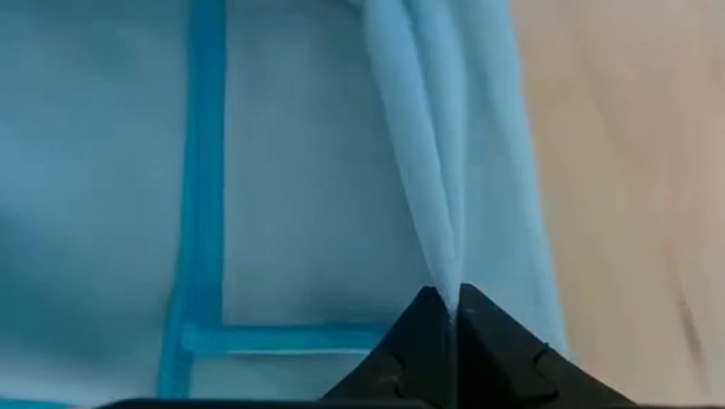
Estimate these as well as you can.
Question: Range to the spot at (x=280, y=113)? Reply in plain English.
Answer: The picture puts the spot at (x=280, y=113) at a depth of 5.5 inches.

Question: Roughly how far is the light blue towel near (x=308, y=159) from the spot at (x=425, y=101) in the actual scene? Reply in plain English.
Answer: A straight line from the light blue towel near (x=308, y=159) to the spot at (x=425, y=101) would be 1.5 inches long.

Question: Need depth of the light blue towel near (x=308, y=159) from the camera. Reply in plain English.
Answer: The light blue towel near (x=308, y=159) has a depth from the camera of 5.5 inches.

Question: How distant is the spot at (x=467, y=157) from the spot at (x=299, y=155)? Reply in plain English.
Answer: The distance separating the spot at (x=299, y=155) and the spot at (x=467, y=157) is roughly 1.9 inches.

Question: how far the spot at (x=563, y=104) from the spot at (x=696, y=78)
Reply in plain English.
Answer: The actual distance between the spot at (x=563, y=104) and the spot at (x=696, y=78) is close to 1.8 inches.

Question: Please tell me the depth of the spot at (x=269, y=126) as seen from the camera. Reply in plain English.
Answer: From the viewpoint of this photo, the spot at (x=269, y=126) is 5.5 inches away.

